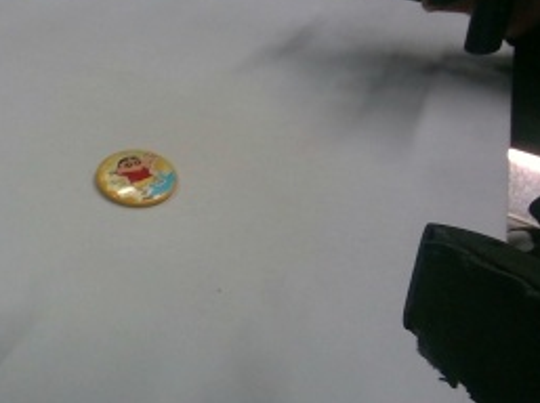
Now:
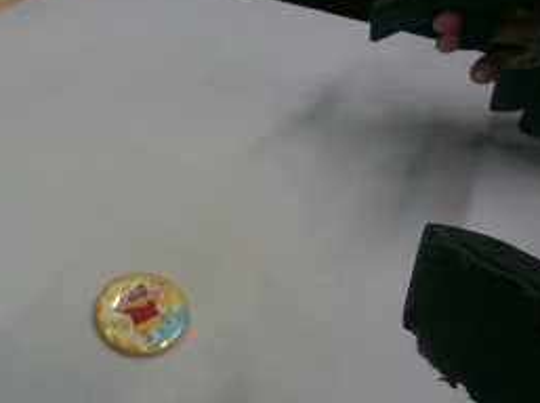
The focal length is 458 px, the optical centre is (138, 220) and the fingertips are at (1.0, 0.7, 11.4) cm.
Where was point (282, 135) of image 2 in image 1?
[259, 62]
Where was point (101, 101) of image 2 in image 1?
[94, 38]
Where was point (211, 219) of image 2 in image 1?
[195, 117]
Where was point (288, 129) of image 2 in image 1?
[265, 58]
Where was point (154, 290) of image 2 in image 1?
[147, 160]
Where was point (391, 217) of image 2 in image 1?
[353, 122]
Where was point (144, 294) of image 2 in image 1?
[138, 163]
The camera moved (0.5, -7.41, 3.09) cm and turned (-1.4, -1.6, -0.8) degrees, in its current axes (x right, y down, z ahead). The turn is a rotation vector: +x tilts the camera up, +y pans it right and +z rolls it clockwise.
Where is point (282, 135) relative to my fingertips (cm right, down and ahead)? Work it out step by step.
Match in image 1: (259, 62)
Lens distortion: small
Corrected for the turn = (259, 62) rotated by (1.4, 1.6, 0.8) degrees = (276, 50)
Parallax in y = 50 − 135 = -85 px
Pixels from centre = 50 − 220 = -170 px
Depth = (focal length × move down − pixels from centre × move ahead) ÷ parallax = (458 × (-7.41) − (-170) × 3.09) ÷ (-85) = (-3393.78 − (-525.3)) ÷ (-85) = -2868.48 ÷ (-85) = 33.7 cm
Right of the camera = (x − centre x) × depth ÷ focal length = (282 − 138) × 33.7 ÷ 458 = 10.6 cm
Down from the camera = (y − centre y) × depth ÷ focal length = (135 − 220) × 33.7 ÷ 458 = -6.3 cm
Offset = (right, down, depth) − fingertips = (10.6, -6.3, 33.7) − (1.0, 0.7, 11.4) = (9.6, -7.0, 22.3) cm
Is that point where the fingertips would close? no
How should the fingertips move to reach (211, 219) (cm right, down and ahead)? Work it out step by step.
Match in image 1: (195, 117)
Lens distortion: small
Corrected for the turn = (195, 117) rotated by (1.4, 1.6, 0.8) degrees = (210, 106)
Parallax in y = 106 − 219 = -113 px
Pixels from centre = 106 − 220 = -114 px
Depth = (focal length × move down − pixels from centre × move ahead) ÷ parallax = (458 × (-7.41) − (-114) × 3.09) ÷ (-113) = (-3393.78 − (-352.26)) ÷ (-113) = -3041.52 ÷ (-113) = 26.9 cm
Right of the camera = (x − centre x) × depth ÷ focal length = (211 − 138) × 26.9 ÷ 458 = 4.3 cm
Down from the camera = (y − centre y) × depth ÷ focal length = (219 − 220) × 26.9 ÷ 458 = -0.1 cm
Offset = (right, down, depth) − fingertips = (4.3, -0.1, 26.9) − (1.0, 0.7, 11.4) = (3.3, -0.8, 15.5) cm
Is that point where the fingertips would close? no
